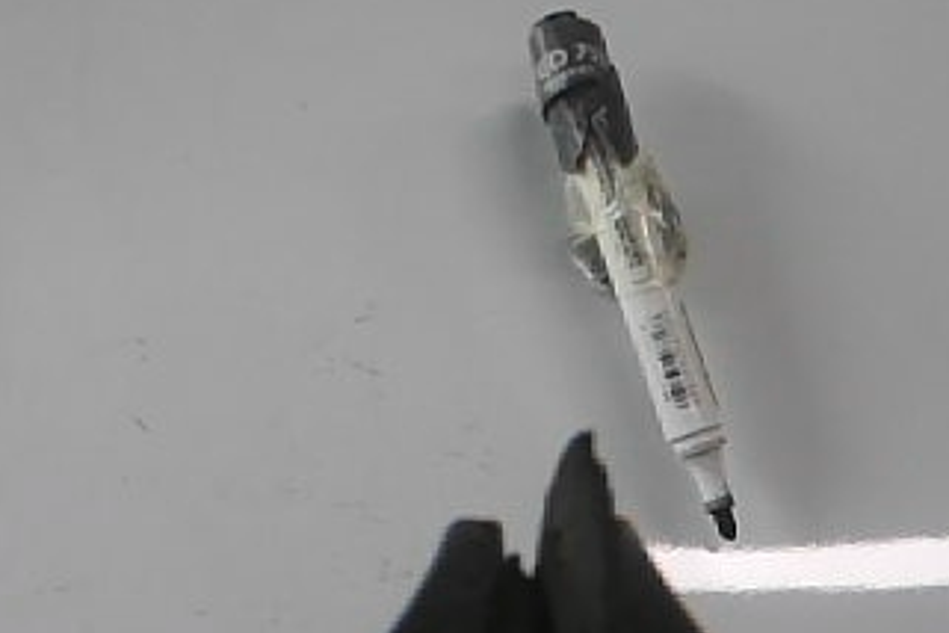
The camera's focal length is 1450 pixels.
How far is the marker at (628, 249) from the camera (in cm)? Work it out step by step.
Real size: about 11.8 cm
Edge pixels: (569, 12), (683, 465)
Size in pixels = sqrt((683 - 569)^2 + (465 - 12)^2) = 467 px
Depth = focal length * real size / size in pixels = 1450 * 11.8 / 467 = 36.6 cm
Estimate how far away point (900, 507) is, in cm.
36.8
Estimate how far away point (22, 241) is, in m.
0.386
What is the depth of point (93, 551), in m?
0.367
